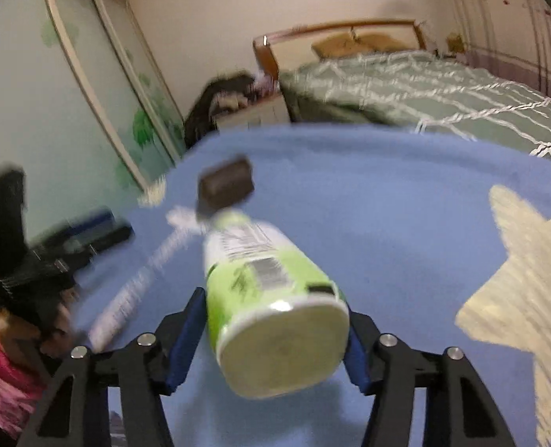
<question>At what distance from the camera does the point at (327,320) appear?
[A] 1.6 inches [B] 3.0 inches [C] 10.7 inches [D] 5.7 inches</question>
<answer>B</answer>
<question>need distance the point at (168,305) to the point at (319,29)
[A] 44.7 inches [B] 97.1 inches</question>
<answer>B</answer>
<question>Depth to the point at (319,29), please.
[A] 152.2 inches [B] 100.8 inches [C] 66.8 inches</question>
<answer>C</answer>
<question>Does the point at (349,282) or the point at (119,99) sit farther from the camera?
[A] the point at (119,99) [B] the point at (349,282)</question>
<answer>A</answer>
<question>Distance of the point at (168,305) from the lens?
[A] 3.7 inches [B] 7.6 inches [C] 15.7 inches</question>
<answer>B</answer>
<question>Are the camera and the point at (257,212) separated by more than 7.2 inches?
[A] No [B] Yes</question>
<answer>B</answer>
